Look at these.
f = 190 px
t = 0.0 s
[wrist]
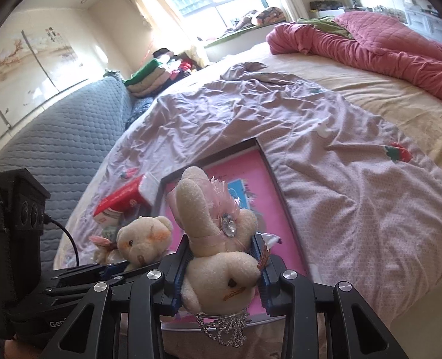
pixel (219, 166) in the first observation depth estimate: 14.8 in.
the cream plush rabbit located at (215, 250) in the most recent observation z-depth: 3.6 in.
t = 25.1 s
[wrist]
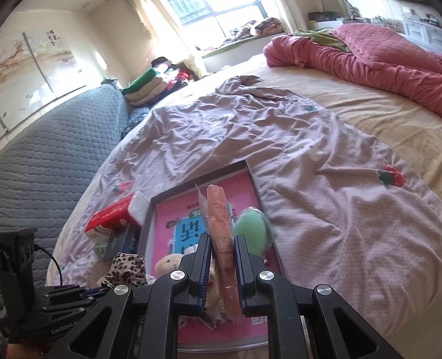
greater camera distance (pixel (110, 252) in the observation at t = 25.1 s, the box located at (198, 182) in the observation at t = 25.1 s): The box located at (198, 182) in the observation at t = 25.1 s.
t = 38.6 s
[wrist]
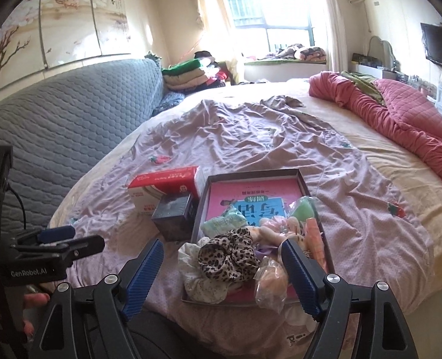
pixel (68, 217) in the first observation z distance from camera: 25.6 in.
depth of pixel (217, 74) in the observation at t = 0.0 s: 41.3 in.
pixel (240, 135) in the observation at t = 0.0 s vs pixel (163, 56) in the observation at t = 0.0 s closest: Pixel (240, 135) in the observation at t = 0.0 s.
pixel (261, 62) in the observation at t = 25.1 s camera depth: 48.5 in.
